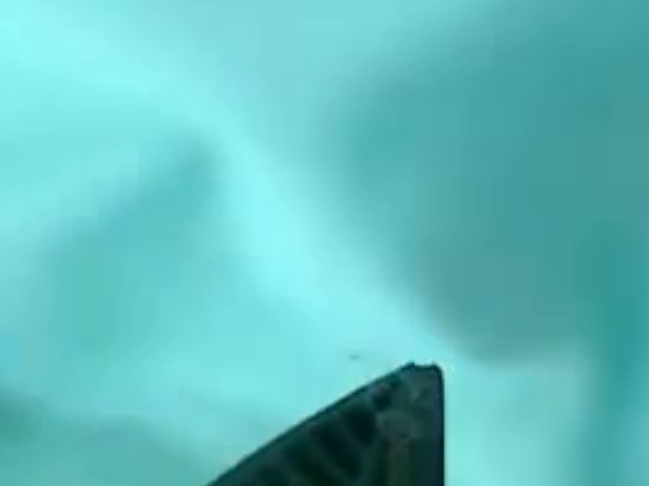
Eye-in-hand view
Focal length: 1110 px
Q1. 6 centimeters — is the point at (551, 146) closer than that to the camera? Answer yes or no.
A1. no

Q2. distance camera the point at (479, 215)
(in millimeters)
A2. ~134 millimeters

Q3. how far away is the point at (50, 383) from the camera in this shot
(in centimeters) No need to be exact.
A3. ~15 centimeters

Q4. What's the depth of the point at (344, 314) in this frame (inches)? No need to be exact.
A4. ~6 inches

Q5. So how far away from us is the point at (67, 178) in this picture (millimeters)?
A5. ~141 millimeters

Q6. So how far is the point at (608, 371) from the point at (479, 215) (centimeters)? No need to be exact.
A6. ~3 centimeters

